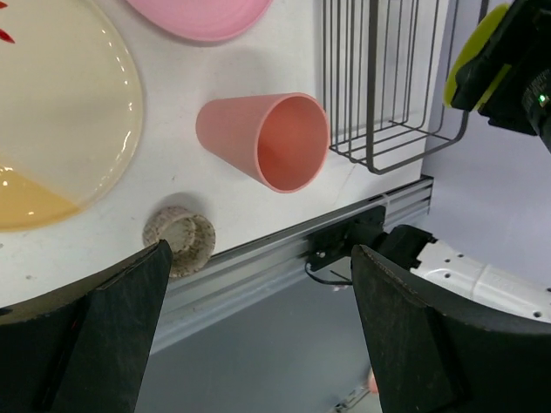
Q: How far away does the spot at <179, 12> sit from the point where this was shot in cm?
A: 31.8 centimetres.
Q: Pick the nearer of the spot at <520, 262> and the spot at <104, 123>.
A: The spot at <104, 123>.
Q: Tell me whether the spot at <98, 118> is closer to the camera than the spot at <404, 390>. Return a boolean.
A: False
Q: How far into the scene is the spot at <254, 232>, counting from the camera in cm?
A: 47.3 centimetres.
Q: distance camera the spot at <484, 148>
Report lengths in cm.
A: 67.3 centimetres.
